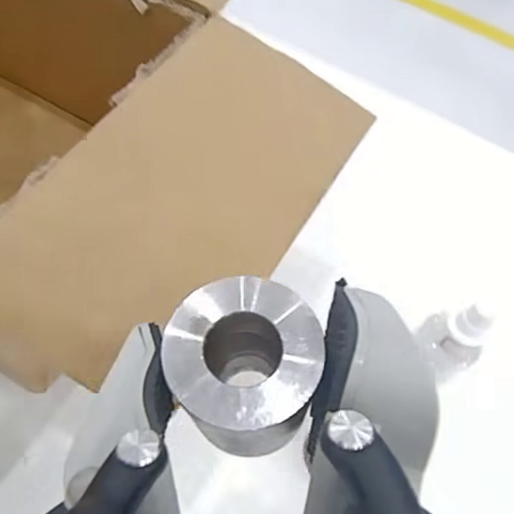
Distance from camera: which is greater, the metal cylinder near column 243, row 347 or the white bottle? the white bottle
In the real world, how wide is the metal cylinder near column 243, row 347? approx. 3.7cm
